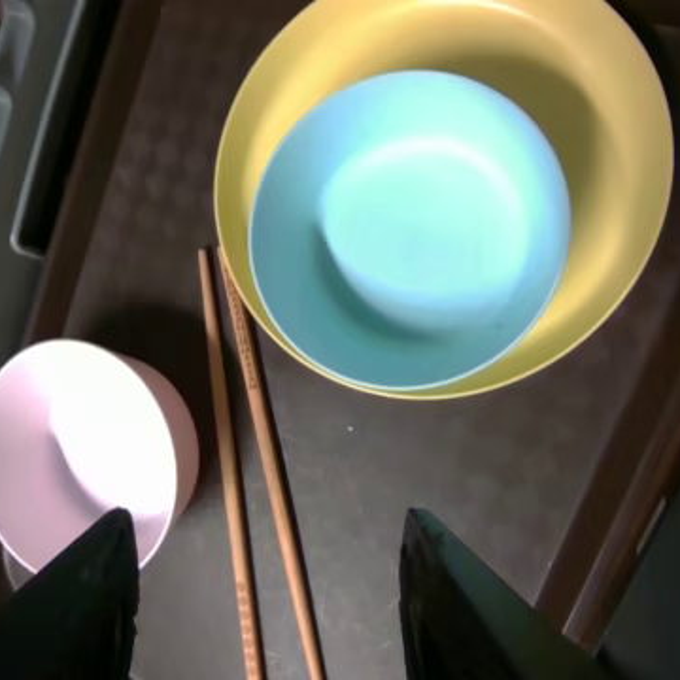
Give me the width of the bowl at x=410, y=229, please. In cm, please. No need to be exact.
approximately 12 cm
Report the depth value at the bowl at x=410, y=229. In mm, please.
approximately 275 mm
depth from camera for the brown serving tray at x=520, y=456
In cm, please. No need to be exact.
approximately 26 cm
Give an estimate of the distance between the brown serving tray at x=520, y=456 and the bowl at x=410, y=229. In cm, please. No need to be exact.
approximately 11 cm
